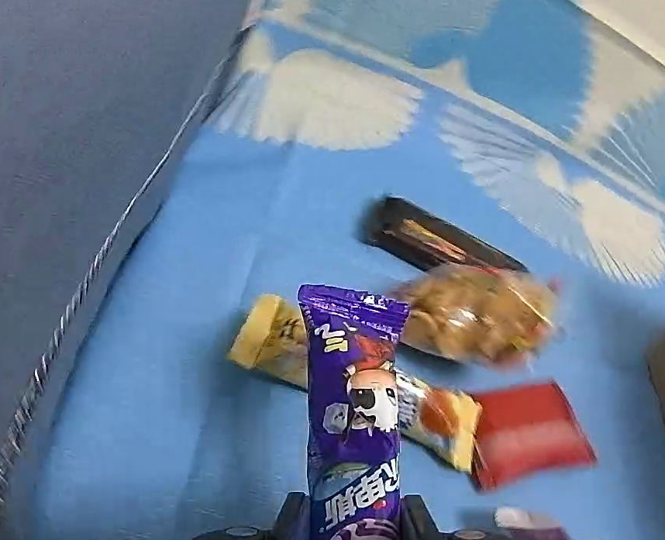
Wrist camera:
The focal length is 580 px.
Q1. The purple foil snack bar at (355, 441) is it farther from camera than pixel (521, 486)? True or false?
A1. False.

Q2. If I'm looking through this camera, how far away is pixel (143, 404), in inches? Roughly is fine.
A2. 9 in.

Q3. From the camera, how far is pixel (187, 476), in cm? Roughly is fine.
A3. 21 cm.

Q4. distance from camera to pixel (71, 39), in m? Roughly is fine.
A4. 0.16 m.

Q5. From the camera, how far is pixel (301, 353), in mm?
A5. 242 mm.

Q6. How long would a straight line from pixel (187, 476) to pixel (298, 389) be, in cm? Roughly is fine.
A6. 7 cm.

